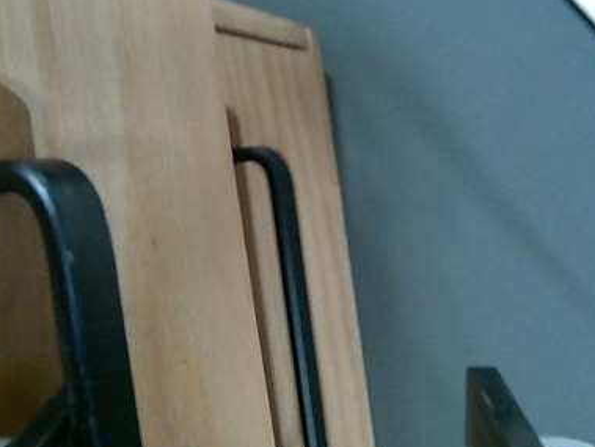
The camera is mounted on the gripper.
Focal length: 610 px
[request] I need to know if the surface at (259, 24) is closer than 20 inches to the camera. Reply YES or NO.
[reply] YES.
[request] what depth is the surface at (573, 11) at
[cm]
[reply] 31.8 centimeters from the camera.
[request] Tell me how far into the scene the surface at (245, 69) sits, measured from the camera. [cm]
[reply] Its depth is about 31.3 centimeters.
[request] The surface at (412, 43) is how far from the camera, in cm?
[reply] 36.5 centimeters, roughly.
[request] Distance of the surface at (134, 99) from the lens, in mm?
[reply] 209 millimeters.
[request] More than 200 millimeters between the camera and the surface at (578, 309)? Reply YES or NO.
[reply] YES.
